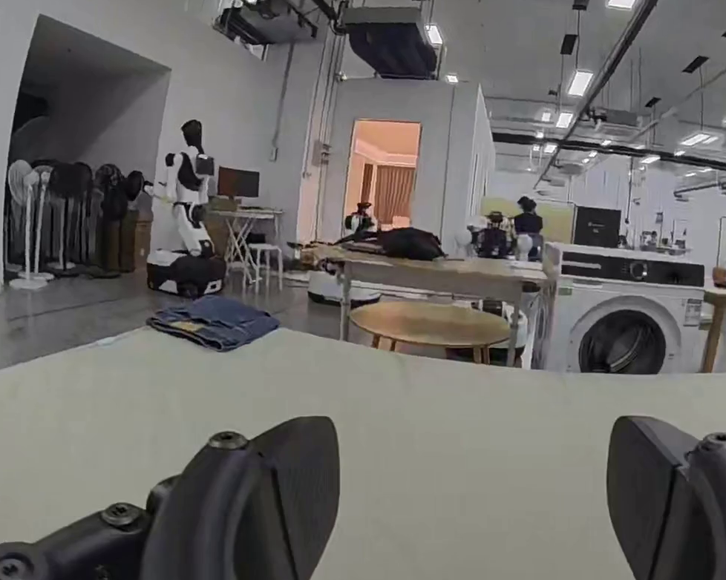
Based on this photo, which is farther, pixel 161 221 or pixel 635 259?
pixel 161 221

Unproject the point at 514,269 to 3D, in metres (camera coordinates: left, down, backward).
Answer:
(-0.610, -0.077, -1.628)

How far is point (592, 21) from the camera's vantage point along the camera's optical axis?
604.6cm

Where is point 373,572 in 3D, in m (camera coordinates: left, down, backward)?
(0.005, 0.272, -0.355)

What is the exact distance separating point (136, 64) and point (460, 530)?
216.78 inches

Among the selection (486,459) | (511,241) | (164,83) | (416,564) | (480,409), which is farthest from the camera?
(164,83)

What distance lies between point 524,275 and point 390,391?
88.4 centimetres

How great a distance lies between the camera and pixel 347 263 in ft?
5.754

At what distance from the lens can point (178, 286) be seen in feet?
11.739

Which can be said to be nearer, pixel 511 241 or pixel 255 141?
pixel 511 241

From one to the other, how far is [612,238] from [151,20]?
8146 mm

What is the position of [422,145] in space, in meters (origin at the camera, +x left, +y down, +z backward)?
(-0.883, -2.242, -6.262)

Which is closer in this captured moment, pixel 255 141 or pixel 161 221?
pixel 161 221

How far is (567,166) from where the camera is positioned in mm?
7254

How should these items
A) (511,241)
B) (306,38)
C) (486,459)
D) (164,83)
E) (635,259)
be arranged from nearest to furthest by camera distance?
(486,459), (635,259), (511,241), (164,83), (306,38)

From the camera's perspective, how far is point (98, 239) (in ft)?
14.080

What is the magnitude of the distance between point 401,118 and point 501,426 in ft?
20.860

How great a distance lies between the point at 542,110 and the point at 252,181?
5965 millimetres

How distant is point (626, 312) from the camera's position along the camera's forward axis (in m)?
1.323

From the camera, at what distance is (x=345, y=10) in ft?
15.921

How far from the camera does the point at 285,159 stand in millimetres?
6200

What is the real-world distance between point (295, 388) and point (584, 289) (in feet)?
3.530

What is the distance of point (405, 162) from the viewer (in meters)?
6.656
